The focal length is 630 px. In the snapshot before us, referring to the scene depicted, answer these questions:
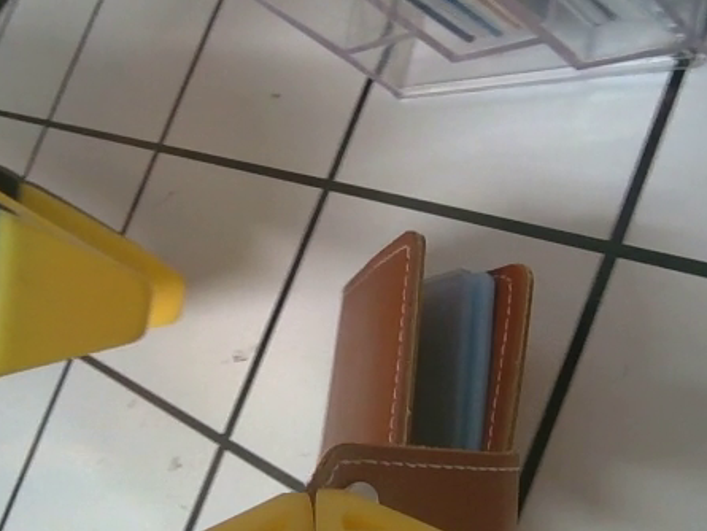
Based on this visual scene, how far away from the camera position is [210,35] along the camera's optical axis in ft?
0.951

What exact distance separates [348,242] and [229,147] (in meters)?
0.078

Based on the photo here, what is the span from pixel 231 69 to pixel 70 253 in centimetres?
16.9

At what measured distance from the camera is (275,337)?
0.728 ft

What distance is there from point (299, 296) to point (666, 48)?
13.4 cm

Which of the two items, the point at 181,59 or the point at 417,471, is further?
the point at 181,59

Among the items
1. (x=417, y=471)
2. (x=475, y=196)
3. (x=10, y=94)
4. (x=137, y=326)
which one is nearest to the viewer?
(x=417, y=471)

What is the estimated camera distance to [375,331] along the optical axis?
14.7 cm

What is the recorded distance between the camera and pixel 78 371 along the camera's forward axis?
0.878ft

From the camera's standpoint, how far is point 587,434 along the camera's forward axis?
0.545 feet

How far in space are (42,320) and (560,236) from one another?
13.9cm

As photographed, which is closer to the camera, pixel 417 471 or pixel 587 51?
pixel 417 471

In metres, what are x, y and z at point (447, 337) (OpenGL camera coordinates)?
(0.021, -0.017, -0.145)

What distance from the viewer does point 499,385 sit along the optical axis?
0.448ft

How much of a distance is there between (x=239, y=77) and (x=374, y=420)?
0.618 ft

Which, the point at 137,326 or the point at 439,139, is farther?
the point at 439,139

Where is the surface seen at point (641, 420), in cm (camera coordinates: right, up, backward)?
(7.2, -3.9, -16.1)

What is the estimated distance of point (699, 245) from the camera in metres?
0.167

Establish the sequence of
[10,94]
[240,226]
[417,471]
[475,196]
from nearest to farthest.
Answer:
1. [417,471]
2. [475,196]
3. [240,226]
4. [10,94]

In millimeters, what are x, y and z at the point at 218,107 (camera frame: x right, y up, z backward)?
(-59, 69, -273)

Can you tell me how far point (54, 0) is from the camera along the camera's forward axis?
0.375 metres

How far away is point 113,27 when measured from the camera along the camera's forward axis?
0.333 metres

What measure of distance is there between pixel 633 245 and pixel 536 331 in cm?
3.4
